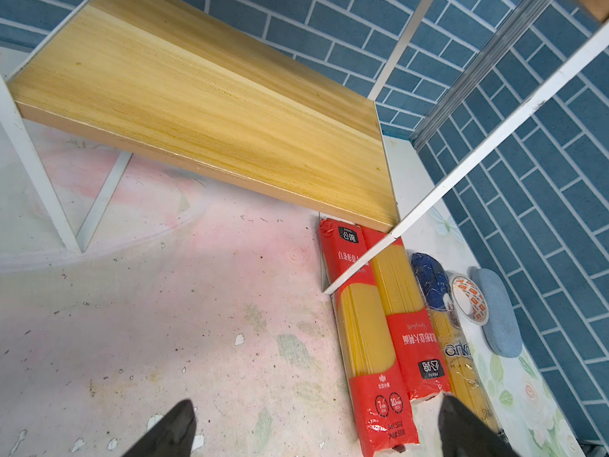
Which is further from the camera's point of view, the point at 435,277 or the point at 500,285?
the point at 500,285

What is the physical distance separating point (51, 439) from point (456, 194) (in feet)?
2.58

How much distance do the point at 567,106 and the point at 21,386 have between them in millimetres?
840

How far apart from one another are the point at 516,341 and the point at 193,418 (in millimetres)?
564

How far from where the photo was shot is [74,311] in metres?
0.26

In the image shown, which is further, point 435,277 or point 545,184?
point 545,184

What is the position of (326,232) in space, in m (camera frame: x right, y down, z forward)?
(0.033, 0.008, 0.401)

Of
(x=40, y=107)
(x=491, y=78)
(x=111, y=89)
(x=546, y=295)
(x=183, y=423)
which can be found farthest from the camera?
(x=491, y=78)

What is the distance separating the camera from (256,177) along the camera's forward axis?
0.22 metres

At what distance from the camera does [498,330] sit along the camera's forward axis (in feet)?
1.49

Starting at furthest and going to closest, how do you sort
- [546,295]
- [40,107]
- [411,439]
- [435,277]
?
[546,295], [435,277], [411,439], [40,107]

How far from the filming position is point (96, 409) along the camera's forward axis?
0.759 feet

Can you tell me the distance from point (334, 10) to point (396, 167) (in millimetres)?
308

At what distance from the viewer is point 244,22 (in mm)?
452

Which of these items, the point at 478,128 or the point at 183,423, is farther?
the point at 478,128

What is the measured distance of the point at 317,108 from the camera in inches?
11.86

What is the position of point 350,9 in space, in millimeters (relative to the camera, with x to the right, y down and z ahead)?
(78, -341, 475)

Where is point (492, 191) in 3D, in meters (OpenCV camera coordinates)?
(0.432, -0.078, 0.608)

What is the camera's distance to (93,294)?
0.900 feet

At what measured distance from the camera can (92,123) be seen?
18.3 centimetres

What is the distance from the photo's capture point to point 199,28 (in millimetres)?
285

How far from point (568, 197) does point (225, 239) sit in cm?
62.1

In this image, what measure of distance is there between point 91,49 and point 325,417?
37.6 cm
